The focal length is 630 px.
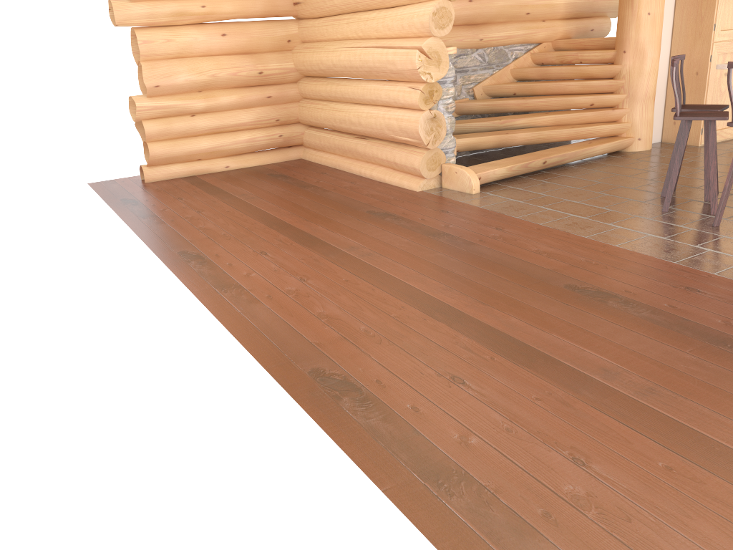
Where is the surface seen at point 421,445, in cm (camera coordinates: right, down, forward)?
(24, 74, 277)

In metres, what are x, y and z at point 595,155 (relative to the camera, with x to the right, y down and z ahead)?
(2.95, -1.54, 8.19)

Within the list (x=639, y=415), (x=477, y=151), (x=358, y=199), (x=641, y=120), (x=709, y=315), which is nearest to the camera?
(x=639, y=415)

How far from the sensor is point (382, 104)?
24.7ft

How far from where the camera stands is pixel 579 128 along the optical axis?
8.10 metres

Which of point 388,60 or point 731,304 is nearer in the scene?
point 731,304

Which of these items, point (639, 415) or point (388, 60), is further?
point (388, 60)

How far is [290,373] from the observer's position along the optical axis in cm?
344

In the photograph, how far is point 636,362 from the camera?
3323mm

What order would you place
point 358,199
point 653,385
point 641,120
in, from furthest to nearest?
point 641,120 → point 358,199 → point 653,385

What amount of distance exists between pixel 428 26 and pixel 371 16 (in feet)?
3.97

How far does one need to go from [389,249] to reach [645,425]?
9.35 feet

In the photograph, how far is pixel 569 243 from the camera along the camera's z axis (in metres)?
5.16

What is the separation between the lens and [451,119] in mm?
7152

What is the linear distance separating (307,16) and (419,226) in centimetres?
463

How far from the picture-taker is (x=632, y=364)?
3.30 meters

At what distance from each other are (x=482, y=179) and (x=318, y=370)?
13.8ft

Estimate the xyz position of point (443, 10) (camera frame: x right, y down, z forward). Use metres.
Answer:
(0.78, -2.70, 6.47)

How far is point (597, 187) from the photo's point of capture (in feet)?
22.4

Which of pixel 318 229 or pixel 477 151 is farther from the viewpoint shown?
pixel 477 151

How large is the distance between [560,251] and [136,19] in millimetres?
6158

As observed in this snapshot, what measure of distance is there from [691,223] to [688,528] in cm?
388

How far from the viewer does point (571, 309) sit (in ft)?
13.1
